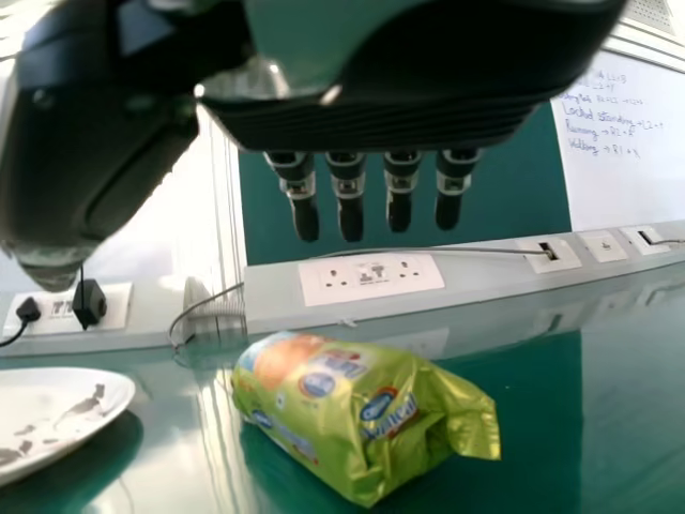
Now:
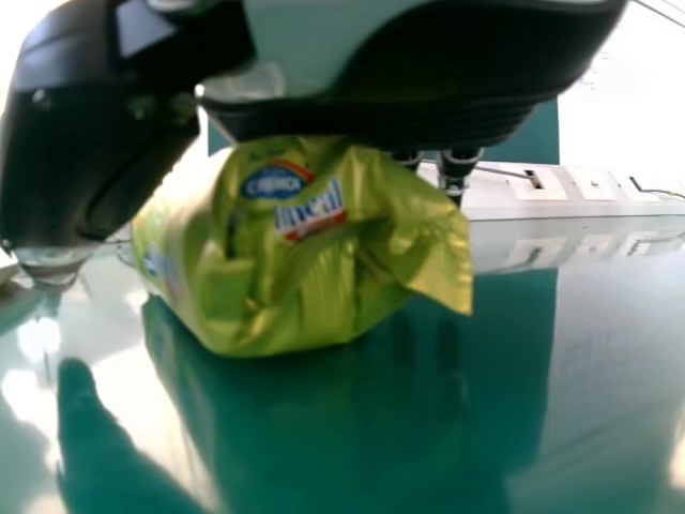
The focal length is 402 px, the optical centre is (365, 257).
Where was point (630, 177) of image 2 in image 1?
[640, 231]
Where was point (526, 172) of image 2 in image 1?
[541, 246]
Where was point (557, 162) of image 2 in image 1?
[569, 228]
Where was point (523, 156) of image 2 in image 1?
[537, 229]
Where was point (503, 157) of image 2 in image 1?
[518, 233]
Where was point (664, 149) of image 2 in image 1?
[669, 196]
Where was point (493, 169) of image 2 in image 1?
[512, 250]
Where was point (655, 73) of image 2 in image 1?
[653, 123]
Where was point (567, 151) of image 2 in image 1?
[578, 216]
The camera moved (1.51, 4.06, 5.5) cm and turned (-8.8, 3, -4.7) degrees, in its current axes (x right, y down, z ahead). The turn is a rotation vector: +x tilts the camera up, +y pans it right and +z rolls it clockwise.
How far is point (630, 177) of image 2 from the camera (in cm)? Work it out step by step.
Same point in image 1: (640, 231)
Lens distortion: too large to triangulate
Depth by eye ≈ 74.2 cm
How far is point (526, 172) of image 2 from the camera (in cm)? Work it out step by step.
Same point in image 1: (541, 246)
Lens distortion: too large to triangulate
Depth by eye ≈ 66.0 cm
